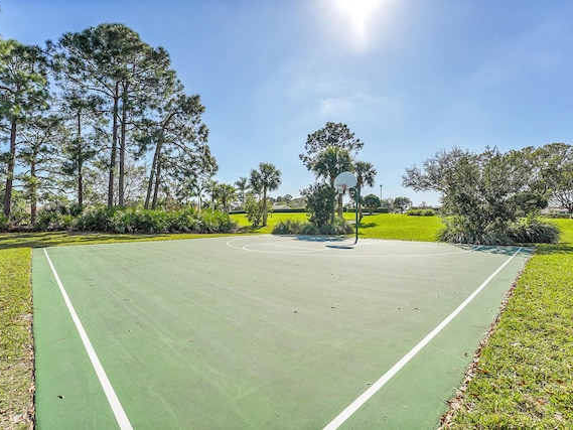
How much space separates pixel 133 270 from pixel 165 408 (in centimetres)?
501

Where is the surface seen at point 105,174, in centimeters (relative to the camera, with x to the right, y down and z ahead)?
(-1902, -421, 2733)

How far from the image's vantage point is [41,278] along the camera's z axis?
17.4 ft

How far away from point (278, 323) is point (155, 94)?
2263 centimetres

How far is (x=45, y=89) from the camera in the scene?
593 inches

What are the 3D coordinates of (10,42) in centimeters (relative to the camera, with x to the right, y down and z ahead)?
(-1290, -804, 1199)

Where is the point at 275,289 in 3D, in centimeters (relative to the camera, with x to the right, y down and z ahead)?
(-20, 127, 459)

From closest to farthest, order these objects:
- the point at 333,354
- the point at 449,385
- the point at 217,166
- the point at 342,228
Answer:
the point at 449,385 < the point at 333,354 < the point at 342,228 < the point at 217,166

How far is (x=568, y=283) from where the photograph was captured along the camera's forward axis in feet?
17.0

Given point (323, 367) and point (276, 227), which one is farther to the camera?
point (276, 227)

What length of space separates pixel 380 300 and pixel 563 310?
228 cm

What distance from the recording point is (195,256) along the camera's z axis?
26.6 feet

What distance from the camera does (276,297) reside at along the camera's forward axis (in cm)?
416

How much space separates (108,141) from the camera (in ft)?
65.6

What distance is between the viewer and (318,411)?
1.76 metres

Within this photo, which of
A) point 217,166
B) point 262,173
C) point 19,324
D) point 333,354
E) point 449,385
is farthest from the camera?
point 262,173

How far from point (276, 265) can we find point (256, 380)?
15.2ft

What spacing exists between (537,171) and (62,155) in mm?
29304

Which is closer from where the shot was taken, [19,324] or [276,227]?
[19,324]

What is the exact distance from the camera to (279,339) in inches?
110

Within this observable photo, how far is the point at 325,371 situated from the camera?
2.24m

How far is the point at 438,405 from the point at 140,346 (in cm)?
258

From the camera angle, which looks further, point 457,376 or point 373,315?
point 373,315
